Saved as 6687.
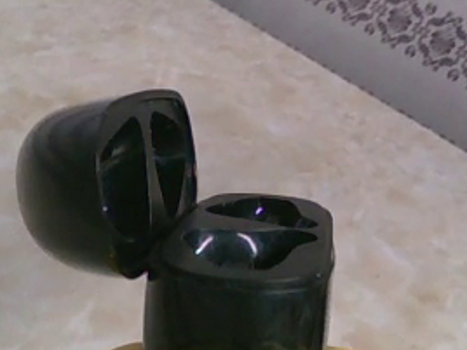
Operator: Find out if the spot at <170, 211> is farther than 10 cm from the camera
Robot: no
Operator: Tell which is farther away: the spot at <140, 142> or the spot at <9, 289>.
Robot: spot at <9, 289>
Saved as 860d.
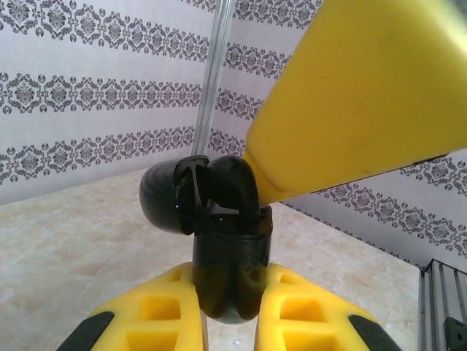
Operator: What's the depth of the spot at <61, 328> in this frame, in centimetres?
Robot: 34.5
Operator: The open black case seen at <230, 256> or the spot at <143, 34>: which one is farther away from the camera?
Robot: spot at <143, 34>
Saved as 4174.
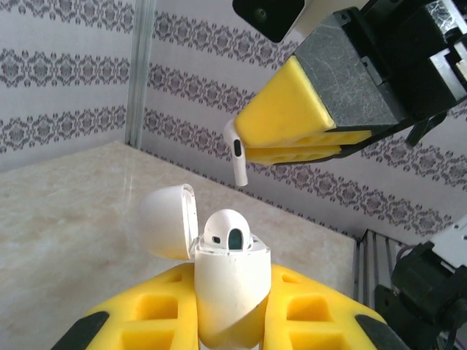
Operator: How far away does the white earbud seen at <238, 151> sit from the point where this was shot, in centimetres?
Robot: 13.4
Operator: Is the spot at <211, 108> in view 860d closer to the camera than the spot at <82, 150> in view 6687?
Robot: no
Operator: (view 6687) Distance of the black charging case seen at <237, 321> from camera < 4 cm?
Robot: no
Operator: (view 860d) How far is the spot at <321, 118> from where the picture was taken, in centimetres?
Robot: 4.7
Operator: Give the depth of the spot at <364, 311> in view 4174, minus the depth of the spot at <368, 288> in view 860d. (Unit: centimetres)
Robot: -47.3
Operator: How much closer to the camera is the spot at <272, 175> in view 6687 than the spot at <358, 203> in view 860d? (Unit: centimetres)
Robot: 16.9
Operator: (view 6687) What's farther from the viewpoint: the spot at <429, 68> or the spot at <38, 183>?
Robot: spot at <429, 68>
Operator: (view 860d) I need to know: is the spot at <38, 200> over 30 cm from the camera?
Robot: yes
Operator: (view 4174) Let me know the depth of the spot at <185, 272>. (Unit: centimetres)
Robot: 8.2
